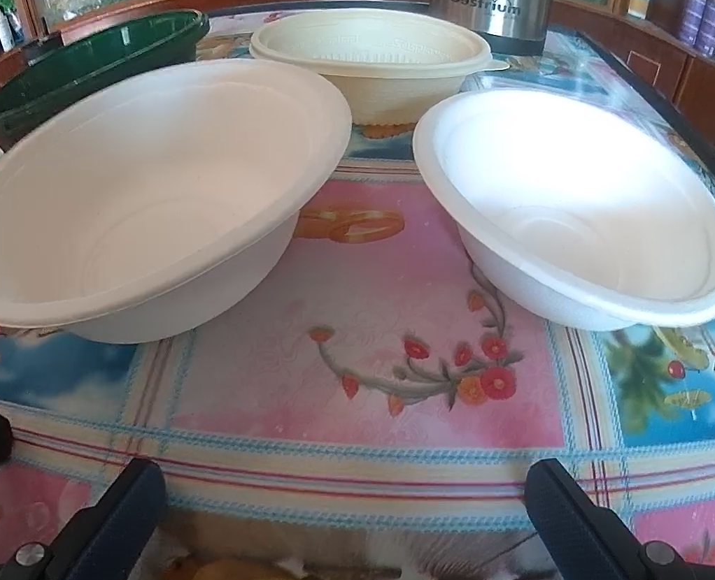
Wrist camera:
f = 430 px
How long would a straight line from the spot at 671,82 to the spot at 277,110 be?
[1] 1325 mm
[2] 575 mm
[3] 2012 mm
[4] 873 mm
1
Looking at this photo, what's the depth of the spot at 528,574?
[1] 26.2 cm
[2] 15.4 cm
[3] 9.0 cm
3
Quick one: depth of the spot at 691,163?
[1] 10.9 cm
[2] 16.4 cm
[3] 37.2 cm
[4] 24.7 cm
4
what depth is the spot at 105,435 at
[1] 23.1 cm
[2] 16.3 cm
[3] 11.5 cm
3
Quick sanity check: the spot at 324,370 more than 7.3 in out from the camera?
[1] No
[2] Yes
1
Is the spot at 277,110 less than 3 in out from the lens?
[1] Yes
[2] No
2
